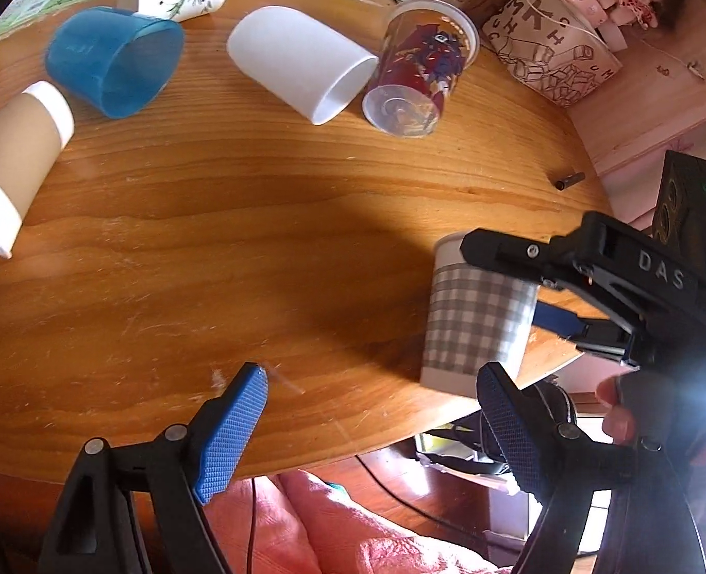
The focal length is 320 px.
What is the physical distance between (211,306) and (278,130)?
4.68 inches

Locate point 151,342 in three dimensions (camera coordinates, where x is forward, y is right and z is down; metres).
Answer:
(0.131, -0.099, 0.027)

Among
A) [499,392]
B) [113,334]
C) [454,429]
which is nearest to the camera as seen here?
[499,392]

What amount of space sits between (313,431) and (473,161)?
0.249 m

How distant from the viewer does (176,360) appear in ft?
0.441

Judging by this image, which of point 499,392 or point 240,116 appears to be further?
point 240,116

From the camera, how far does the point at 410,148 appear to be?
0.226 metres

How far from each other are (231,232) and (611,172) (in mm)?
588

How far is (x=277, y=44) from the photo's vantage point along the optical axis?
144 mm

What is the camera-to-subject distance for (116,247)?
132 mm

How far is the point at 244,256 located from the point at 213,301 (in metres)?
0.029

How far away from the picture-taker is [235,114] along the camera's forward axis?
0.175 m

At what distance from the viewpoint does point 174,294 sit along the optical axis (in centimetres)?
14.1

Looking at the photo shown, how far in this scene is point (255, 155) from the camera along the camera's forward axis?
17.4cm

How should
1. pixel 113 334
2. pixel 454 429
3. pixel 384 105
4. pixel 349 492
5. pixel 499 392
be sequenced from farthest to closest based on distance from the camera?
1. pixel 349 492
2. pixel 454 429
3. pixel 384 105
4. pixel 113 334
5. pixel 499 392

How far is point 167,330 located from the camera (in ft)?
0.445

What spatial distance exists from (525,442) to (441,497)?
3.861 feet

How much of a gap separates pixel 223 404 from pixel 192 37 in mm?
269

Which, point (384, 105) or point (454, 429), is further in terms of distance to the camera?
point (454, 429)

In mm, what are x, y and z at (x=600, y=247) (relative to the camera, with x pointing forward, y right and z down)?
(72, 73, -11)

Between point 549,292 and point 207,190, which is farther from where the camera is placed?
point 549,292

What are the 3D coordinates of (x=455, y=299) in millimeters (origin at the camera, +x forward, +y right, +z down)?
(151, 51, 6)

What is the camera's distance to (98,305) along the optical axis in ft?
0.401
